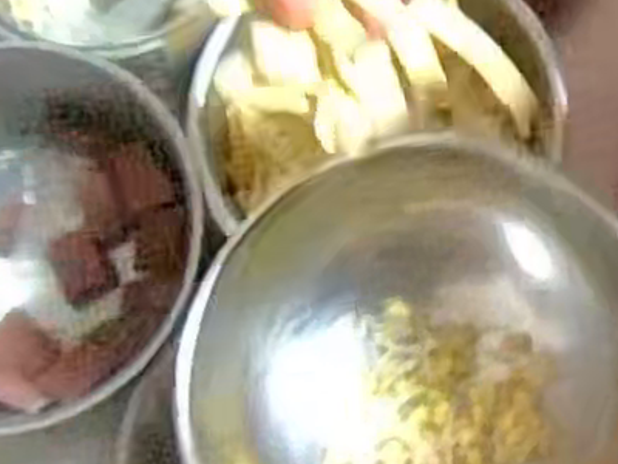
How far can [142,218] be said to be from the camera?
536 millimetres

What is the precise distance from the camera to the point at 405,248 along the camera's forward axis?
0.41 meters

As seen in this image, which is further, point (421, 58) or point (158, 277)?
point (158, 277)

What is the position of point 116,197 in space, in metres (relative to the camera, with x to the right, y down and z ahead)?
(-0.089, -0.017, 0.539)

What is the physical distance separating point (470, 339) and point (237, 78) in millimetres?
185

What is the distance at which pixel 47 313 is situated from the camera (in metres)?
0.55

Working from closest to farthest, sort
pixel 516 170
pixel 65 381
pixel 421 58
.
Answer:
1. pixel 421 58
2. pixel 516 170
3. pixel 65 381

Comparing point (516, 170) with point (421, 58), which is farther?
point (516, 170)

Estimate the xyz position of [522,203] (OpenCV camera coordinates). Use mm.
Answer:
(76, -10, 395)

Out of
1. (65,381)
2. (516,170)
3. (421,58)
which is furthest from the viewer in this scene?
(65,381)

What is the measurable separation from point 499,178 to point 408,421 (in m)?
0.09

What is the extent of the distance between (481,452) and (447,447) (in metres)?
0.01

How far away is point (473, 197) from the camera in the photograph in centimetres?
39.8

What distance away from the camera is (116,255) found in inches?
21.88

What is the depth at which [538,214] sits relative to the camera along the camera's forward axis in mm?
393

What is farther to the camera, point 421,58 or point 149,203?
point 149,203

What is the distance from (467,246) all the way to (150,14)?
235 millimetres

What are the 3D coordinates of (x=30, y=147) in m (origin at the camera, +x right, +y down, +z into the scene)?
(-0.135, -0.041, 0.565)

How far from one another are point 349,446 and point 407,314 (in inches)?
2.28

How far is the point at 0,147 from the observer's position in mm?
563

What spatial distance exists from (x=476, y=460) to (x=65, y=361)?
0.724 ft

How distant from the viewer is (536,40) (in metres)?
0.50

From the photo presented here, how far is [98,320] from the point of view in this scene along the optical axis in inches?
21.82
